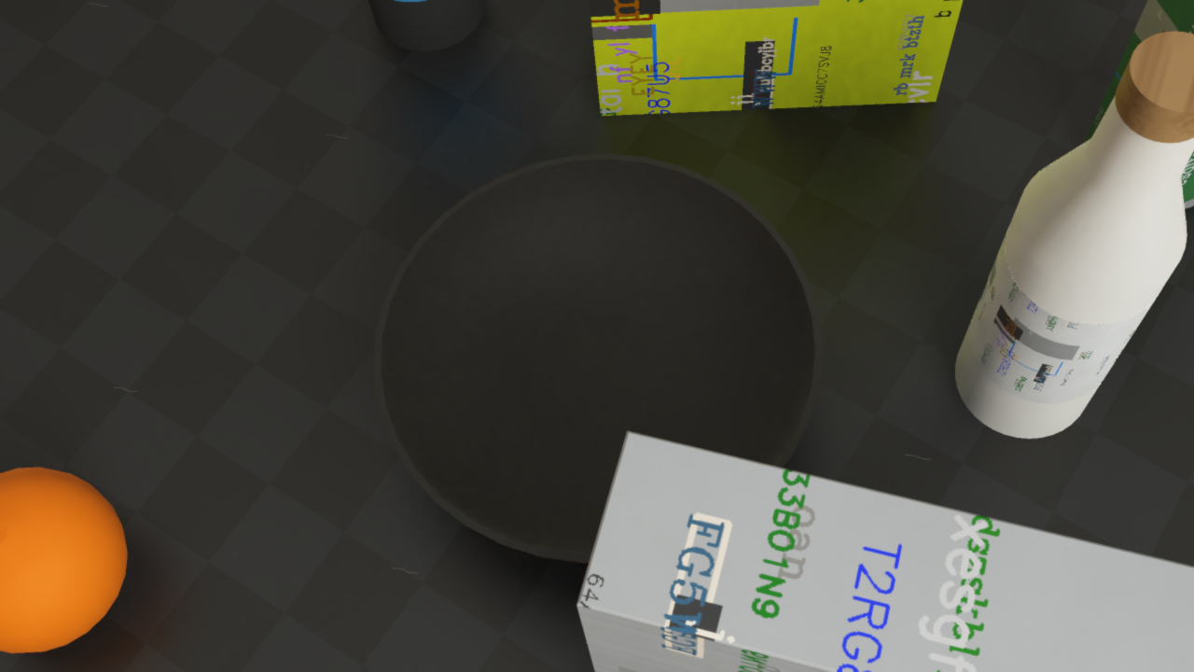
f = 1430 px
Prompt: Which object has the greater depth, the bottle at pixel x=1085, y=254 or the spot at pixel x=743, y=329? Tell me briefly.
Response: The spot at pixel x=743, y=329 is more distant.

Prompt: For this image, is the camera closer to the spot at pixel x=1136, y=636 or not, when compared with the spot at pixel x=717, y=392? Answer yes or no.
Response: yes

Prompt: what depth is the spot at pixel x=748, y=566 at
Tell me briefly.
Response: Somewhere near 40.5 cm.

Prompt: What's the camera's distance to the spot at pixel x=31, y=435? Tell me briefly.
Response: 66.3 cm.

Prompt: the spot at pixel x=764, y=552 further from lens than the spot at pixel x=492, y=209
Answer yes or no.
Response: no

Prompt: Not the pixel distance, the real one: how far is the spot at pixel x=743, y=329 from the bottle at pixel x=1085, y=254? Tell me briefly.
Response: My estimate is 18.1 cm.

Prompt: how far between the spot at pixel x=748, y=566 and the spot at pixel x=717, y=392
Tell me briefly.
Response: Roughly 24.4 cm in a straight line.

